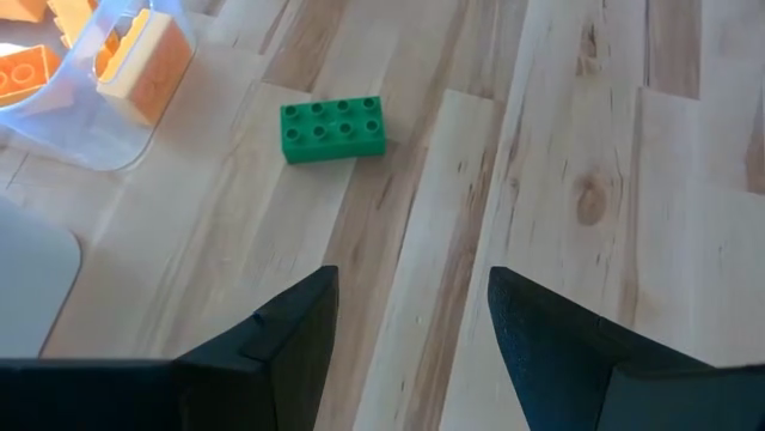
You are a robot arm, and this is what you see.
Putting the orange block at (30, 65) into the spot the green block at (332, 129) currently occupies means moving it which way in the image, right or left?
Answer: right
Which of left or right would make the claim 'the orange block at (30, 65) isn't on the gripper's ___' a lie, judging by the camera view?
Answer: left
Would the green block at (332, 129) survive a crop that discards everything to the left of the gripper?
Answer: no
